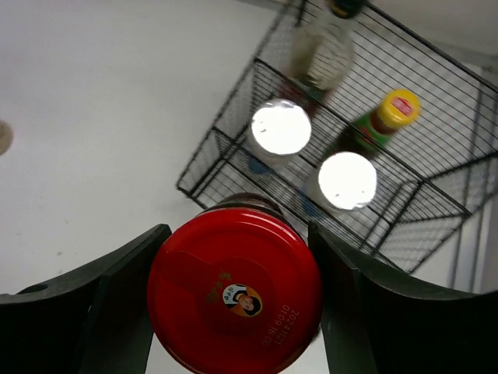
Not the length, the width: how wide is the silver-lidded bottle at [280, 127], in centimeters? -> Best guess: 5.8 centimeters.
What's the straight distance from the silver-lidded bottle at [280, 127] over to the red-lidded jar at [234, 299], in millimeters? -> ~217 millimeters
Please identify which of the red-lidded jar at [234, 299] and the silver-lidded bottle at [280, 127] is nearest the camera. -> The red-lidded jar is closer.
